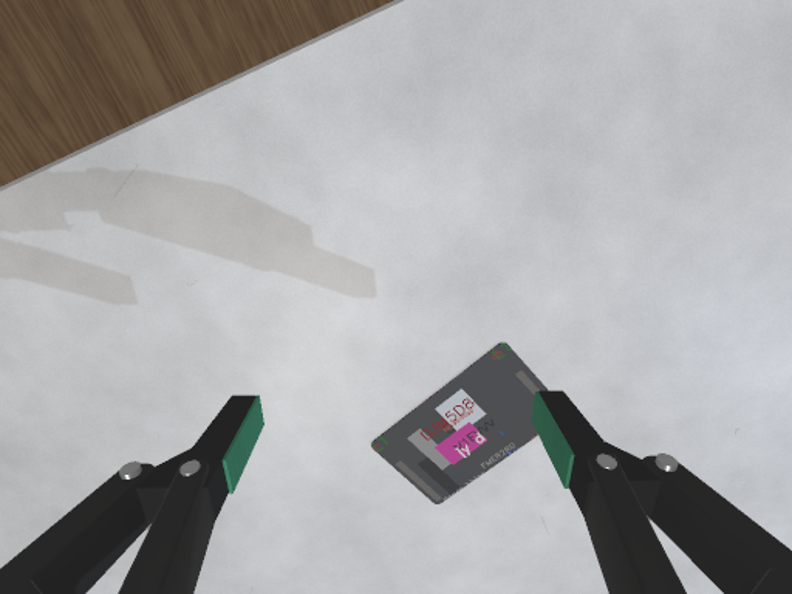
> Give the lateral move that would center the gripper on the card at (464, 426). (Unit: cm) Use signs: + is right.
3.4
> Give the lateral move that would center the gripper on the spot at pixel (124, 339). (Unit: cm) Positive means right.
-12.4
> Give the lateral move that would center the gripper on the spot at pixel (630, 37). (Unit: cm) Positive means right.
8.7
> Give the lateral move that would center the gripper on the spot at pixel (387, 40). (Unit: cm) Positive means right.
-0.3
